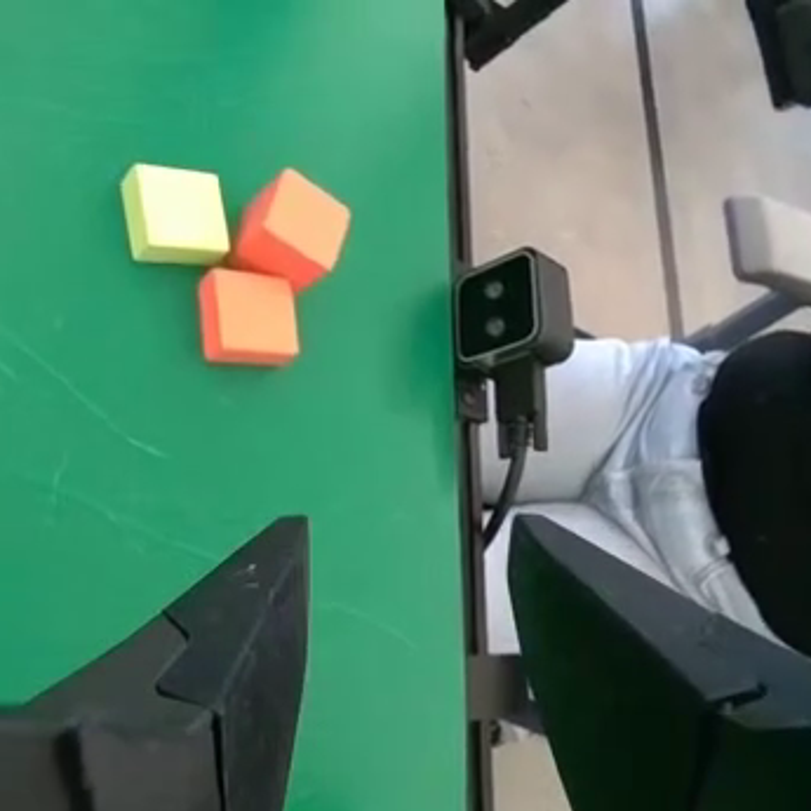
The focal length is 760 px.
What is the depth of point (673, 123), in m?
2.110
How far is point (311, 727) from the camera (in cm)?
25.5
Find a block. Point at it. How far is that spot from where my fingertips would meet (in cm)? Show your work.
Where the fingertips would meet: pixel (408, 563), depth: about 11.0 cm
Block: pixel (172, 198), depth: about 25.0 cm
Ahead = object depth - fingertip depth = 25.0 - 11.0 = 14.0 cm
Right of the fingertips: about -6.4 cm
Down from the fingertips: about -9.5 cm
Total distance = sqrt(ahead^2 + right^2 + down^2) = sqrt(14.0^2 + (-6.4)^2 + (-9.5)^2) = 18.1 cm
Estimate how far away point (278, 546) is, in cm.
9.4
